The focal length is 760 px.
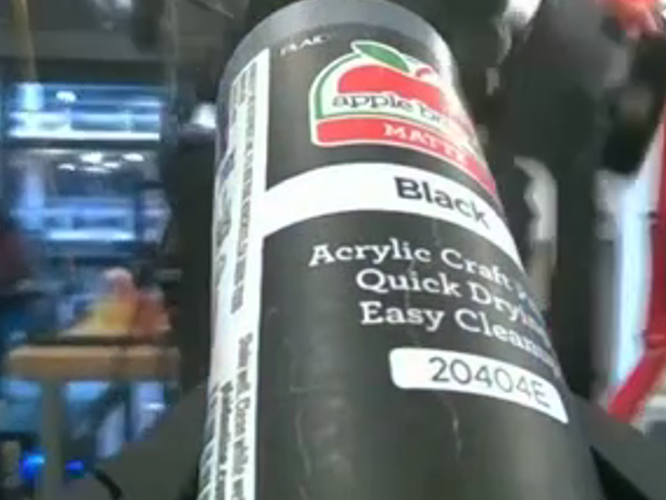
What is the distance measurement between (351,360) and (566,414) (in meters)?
0.02

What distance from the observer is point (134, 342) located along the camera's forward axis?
2.03 meters

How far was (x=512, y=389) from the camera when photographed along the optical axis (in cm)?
7.4

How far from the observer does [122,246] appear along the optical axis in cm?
428.9

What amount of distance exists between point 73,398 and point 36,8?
118.29 inches

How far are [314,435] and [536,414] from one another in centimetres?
2.2

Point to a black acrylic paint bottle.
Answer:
[375,358]

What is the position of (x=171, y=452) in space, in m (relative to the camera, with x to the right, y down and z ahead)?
(-0.017, 0.021, 0.078)

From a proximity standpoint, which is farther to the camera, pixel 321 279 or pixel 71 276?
pixel 71 276

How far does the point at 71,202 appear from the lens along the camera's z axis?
4.27m

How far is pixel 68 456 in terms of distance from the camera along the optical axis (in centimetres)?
199.3

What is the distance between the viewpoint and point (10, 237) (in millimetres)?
4235

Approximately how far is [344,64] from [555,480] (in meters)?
0.07

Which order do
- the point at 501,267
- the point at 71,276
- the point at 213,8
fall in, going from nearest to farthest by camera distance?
the point at 501,267, the point at 213,8, the point at 71,276

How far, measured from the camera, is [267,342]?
78 mm

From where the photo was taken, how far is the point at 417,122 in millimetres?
103

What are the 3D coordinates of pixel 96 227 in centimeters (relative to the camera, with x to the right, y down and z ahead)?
(-133.5, -12.4, 428.1)
